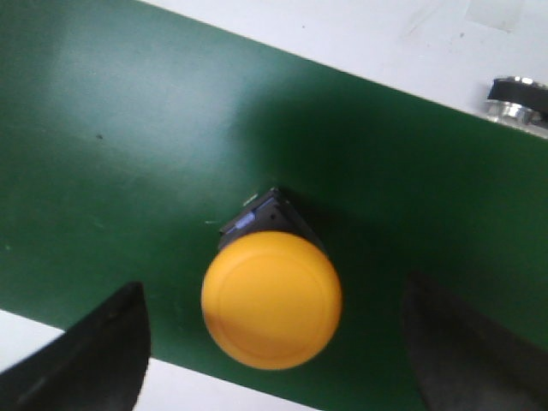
The point at [26, 31] lies at roughly 7.1 inches from the camera.
Between the point at [329, 398] and the point at [472, 316], the more distant from the lens is the point at [329, 398].
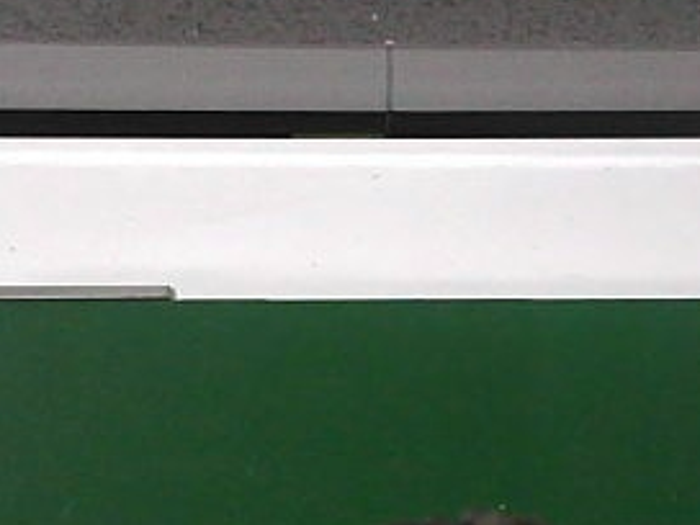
The point at [603, 73] lies at roughly 23.0 inches from the camera.
Between the point at [606, 469] and the point at [91, 145], the more distant from the lens is the point at [91, 145].
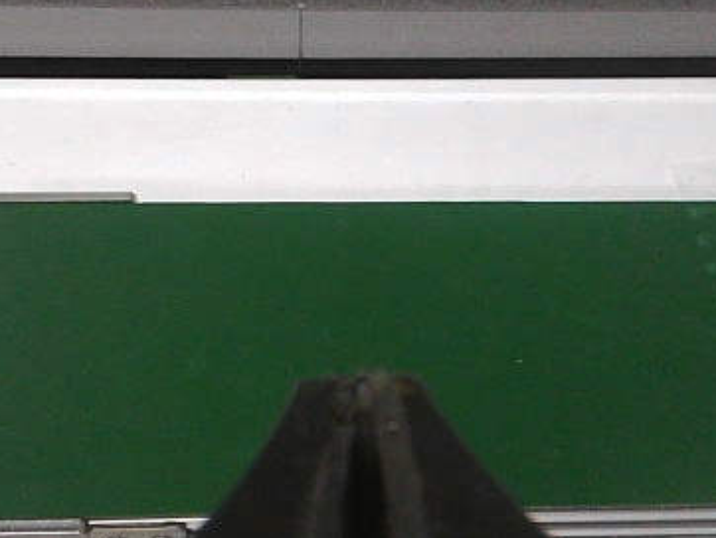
The point at [111, 414] lies at roughly 14.6 inches from the camera.
Between the point at [582, 535] and the point at [637, 175], the more distant from the lens is the point at [637, 175].
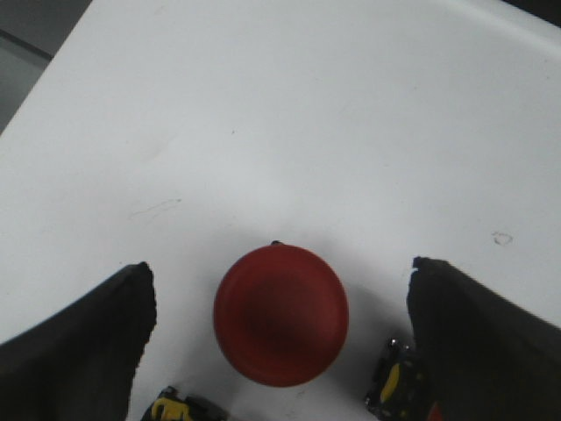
The point at [259, 188] lies at roughly 8.0 inches from the camera.
Between the point at [378, 398] and the point at [391, 69], the more distant from the lens is the point at [391, 69].
